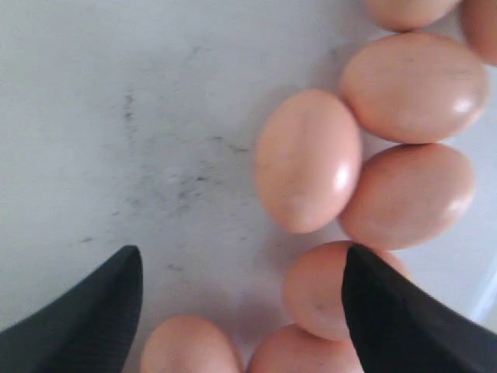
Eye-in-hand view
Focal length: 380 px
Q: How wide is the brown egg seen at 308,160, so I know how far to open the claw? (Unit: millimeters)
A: 40 mm.
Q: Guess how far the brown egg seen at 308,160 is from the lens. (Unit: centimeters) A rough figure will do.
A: 13 cm.
